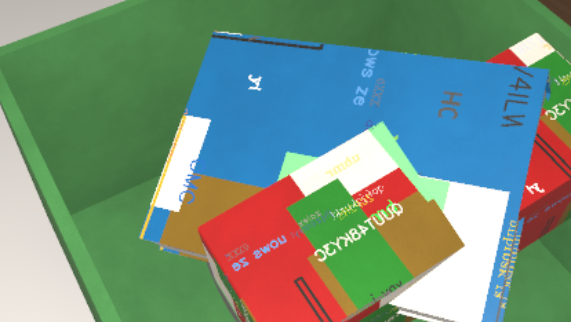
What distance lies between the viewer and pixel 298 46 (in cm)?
42.8

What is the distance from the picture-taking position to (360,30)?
596 mm

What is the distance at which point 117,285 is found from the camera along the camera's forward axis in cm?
53.6

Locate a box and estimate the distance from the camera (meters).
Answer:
(389, 227), 0.367 meters

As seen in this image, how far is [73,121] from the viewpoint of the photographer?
0.504 meters

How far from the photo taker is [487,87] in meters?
0.384

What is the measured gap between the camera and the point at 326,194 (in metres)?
0.377

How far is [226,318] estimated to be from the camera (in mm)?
521

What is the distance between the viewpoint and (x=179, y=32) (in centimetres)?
49.7

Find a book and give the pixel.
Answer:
(335,99)

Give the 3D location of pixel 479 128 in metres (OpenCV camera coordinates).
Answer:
(0.093, -0.016, 0.378)
